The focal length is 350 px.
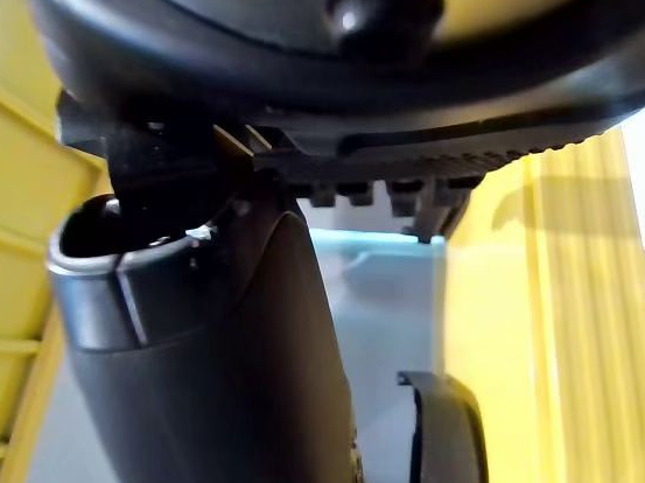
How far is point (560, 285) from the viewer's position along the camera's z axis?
0.412 feet

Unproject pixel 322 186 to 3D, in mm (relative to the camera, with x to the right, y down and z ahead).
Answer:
(0, -13, 85)

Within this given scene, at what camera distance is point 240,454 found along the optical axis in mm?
66

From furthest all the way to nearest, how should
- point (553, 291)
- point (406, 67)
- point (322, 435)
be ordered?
point (553, 291)
point (322, 435)
point (406, 67)

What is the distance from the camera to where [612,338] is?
0.395 ft

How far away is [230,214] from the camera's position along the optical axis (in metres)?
0.061

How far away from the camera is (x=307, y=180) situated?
0.267ft

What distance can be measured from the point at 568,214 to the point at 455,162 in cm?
8.8

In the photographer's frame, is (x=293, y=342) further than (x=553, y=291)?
No

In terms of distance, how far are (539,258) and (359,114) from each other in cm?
10.9

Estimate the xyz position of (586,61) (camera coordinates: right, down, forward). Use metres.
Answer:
(0.041, -0.028, 0.052)

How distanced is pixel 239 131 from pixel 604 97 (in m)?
0.066

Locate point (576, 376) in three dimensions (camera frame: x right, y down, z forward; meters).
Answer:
(0.090, 0.048, 0.120)

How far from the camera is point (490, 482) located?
0.510 feet

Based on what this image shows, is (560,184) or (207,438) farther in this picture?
(560,184)

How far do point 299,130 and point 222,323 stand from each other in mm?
35

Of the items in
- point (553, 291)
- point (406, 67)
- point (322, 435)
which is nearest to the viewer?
point (406, 67)

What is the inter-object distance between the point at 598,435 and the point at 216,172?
0.148 meters

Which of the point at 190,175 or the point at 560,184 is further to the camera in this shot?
the point at 560,184

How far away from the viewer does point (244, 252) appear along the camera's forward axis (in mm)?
61

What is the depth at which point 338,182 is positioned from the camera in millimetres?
82

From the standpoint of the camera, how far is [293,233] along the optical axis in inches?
2.94

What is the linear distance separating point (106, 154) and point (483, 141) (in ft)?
0.241
